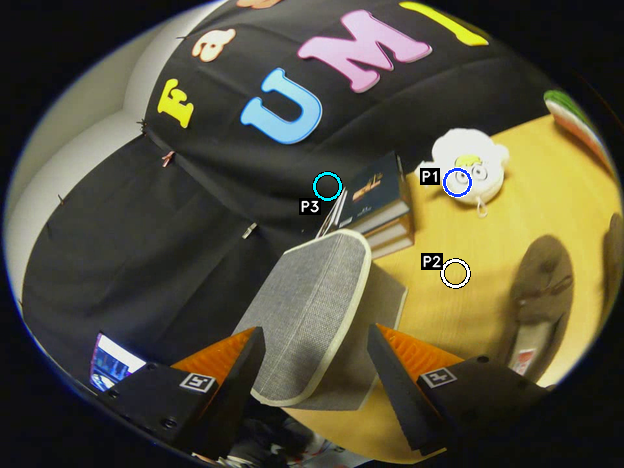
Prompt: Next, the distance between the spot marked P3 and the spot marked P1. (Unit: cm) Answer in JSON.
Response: {"value_cm": 61.7}

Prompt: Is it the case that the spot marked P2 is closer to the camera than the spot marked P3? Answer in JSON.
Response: {"value": true}

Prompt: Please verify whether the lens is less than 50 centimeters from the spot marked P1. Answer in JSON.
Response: {"value": true}

